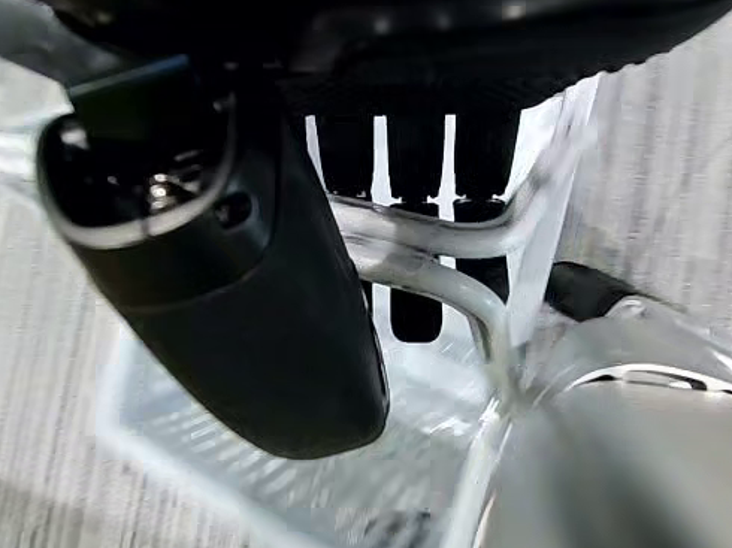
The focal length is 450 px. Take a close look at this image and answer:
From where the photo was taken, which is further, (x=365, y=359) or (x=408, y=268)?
(x=408, y=268)

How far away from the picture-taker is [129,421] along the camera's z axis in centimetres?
33.7

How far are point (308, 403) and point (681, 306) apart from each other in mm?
621

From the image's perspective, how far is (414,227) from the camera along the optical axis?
11.0 cm

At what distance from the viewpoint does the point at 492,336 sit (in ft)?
0.403

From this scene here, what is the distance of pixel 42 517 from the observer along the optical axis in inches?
30.56

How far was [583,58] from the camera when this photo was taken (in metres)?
0.060

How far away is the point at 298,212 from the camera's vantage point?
62mm

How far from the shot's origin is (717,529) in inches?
5.69

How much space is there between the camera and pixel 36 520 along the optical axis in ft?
2.553

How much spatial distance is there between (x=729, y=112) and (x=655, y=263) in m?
0.212

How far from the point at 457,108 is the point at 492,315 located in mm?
55

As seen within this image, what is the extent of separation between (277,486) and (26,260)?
0.776m

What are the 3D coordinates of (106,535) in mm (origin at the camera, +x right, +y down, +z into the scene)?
(-409, 413, 743)

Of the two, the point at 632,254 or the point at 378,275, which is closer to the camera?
the point at 378,275

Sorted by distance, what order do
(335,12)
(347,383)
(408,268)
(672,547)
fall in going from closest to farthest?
(335,12) → (347,383) → (408,268) → (672,547)

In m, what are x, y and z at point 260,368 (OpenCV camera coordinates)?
(-0.017, 0.015, 0.073)

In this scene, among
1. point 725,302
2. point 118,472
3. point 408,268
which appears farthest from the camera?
point 118,472

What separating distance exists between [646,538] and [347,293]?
0.141m

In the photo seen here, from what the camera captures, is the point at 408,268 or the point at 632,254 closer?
the point at 408,268

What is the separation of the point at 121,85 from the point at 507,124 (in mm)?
74

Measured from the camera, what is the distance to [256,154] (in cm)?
5.7

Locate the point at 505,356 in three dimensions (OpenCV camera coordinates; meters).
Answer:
(0.043, 0.025, 0.137)
